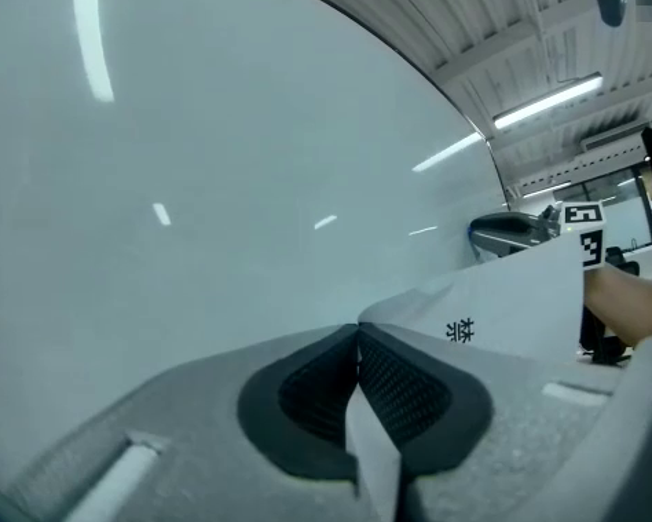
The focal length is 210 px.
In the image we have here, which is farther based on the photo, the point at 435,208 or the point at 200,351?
the point at 435,208

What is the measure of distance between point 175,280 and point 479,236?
0.36m

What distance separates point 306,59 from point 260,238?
18.7cm

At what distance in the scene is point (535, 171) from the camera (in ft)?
7.93

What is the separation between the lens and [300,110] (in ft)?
0.48

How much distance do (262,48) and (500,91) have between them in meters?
2.62

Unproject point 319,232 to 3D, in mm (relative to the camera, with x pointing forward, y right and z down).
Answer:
(146, -5, -20)

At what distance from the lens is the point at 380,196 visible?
18.5 centimetres

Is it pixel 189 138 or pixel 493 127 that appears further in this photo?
pixel 493 127

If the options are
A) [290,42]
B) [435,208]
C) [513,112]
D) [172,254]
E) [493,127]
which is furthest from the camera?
[493,127]

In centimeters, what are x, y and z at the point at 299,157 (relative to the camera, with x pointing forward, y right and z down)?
(14.2, -2.2, -7.5)

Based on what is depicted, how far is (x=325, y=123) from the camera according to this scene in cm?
15.8

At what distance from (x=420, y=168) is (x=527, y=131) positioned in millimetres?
3307

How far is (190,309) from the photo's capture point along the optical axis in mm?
101

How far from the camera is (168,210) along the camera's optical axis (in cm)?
9.8

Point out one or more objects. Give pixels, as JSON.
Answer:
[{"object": "paper", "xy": [511, 306]}]

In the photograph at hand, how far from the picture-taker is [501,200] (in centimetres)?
48.5

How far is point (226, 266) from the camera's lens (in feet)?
0.37
